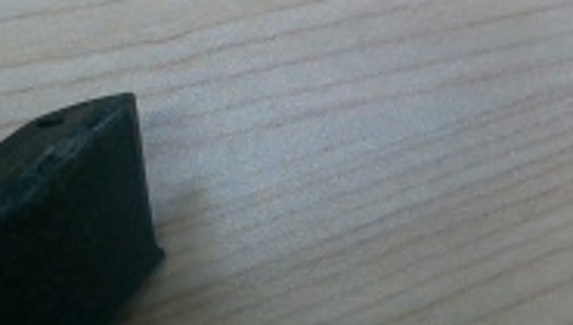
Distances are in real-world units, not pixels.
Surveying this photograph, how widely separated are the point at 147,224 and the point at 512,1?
0.230 feet

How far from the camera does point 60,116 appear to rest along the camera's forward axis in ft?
0.285

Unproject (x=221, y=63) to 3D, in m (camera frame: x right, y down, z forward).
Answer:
(-0.011, -0.017, 0.117)

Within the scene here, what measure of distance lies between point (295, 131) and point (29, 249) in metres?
0.049

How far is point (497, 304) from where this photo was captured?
0.096m

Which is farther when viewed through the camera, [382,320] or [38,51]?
[38,51]

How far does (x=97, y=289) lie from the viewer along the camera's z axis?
8.2 centimetres

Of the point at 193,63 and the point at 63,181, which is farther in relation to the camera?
the point at 193,63

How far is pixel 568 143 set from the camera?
0.335 feet

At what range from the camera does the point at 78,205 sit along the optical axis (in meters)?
0.078

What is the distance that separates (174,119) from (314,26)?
0.028 m

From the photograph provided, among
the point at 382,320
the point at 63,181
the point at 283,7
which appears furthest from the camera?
the point at 283,7

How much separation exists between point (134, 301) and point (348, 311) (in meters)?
0.031

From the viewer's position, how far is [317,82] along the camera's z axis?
0.113 m

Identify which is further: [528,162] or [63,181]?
[528,162]

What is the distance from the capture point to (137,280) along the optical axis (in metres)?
0.096

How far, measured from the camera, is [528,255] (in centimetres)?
9.8

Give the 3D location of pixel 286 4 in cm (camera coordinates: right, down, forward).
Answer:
(0.0, -2.8, 11.9)

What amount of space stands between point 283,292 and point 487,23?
56mm

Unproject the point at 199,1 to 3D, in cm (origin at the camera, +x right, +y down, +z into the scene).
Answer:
(-1.5, -2.9, 12.3)

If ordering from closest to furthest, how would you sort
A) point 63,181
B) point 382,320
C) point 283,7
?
point 63,181, point 382,320, point 283,7

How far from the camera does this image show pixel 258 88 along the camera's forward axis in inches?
4.52
